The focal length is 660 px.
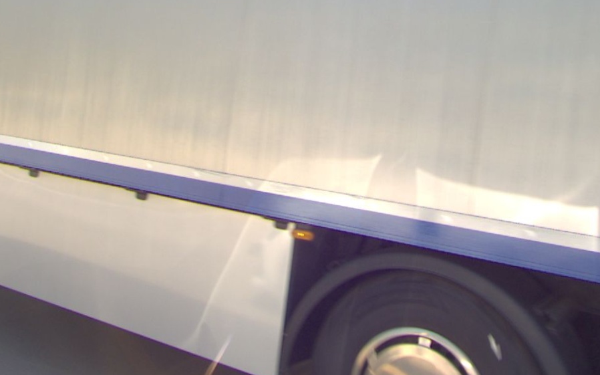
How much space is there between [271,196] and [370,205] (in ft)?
1.61

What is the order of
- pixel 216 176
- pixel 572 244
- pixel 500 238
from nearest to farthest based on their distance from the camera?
1. pixel 572 244
2. pixel 500 238
3. pixel 216 176

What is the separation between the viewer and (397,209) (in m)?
2.62

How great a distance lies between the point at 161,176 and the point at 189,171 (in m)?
0.17

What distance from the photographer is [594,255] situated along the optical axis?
7.33ft

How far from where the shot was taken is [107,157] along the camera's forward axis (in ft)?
11.6

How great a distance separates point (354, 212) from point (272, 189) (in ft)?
1.40

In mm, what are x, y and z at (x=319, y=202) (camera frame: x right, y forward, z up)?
(86, 2834, -59)

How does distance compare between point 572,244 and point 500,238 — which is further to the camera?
point 500,238

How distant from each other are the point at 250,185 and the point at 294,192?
0.25 metres

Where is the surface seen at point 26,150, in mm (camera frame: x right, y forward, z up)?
(-1578, 3853, 210)

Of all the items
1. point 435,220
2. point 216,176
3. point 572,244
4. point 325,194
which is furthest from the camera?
point 216,176

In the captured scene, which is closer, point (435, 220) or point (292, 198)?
point (435, 220)

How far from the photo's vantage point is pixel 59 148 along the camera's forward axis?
12.3ft

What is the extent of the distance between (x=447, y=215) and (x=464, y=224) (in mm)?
86

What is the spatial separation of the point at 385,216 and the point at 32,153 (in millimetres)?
2226

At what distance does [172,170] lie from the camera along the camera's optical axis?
10.8ft

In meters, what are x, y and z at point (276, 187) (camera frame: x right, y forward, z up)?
(-0.10, 2.97, 0.00)

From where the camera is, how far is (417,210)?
8.45 ft

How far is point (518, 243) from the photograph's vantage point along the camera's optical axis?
242 centimetres

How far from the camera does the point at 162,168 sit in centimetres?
332

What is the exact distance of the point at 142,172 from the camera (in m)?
3.40
